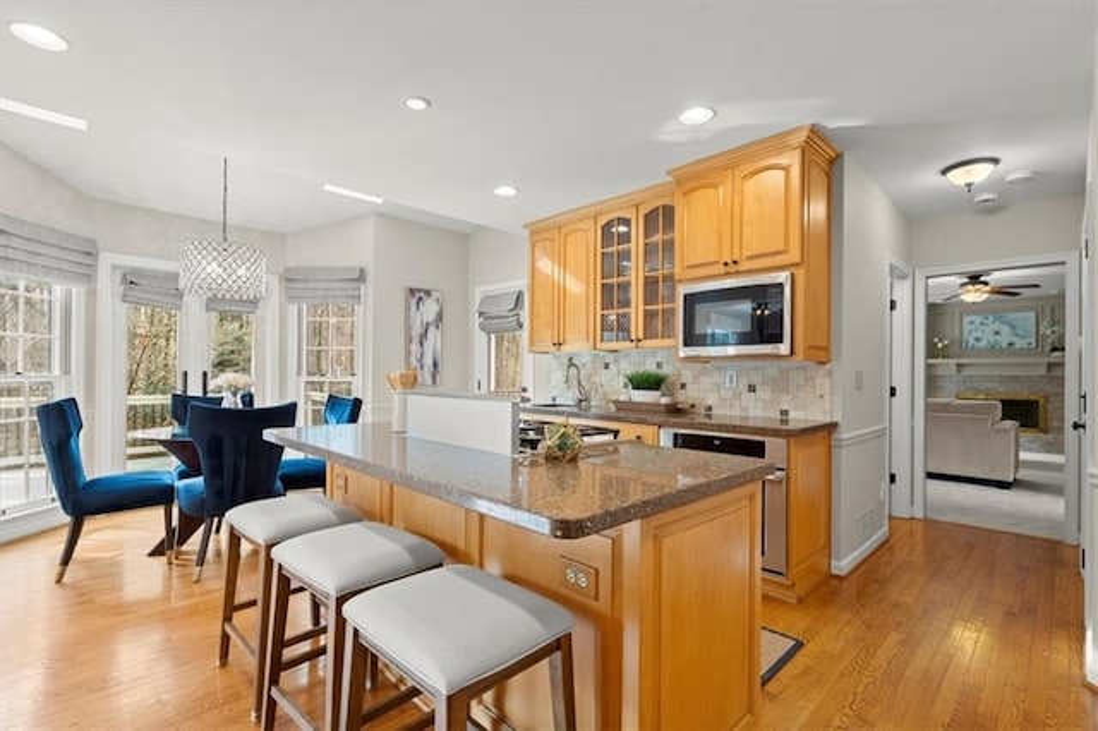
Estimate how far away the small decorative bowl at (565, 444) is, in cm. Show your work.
Edges: (543, 443), (583, 443)
Actual size ≈ 12.3 cm
Apparent size = 583 - 543 = 40 px
Focal length ≈ 550 px
Depth = focal length * actual size / apparent size = 550 * 12.3 / 40 = 169.1 cm
